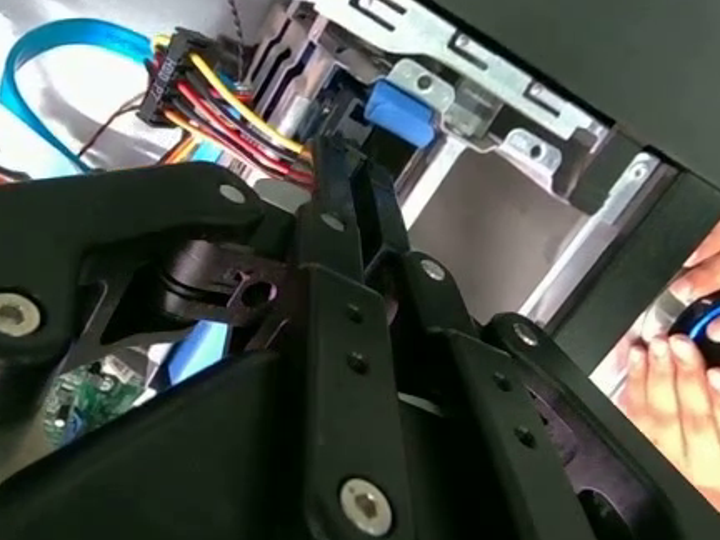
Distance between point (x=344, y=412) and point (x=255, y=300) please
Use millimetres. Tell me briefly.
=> About 45 millimetres.
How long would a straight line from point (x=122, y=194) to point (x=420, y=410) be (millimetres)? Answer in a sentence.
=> They're about 54 millimetres apart.
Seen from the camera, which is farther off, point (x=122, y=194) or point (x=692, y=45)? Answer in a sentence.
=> It's point (x=692, y=45).
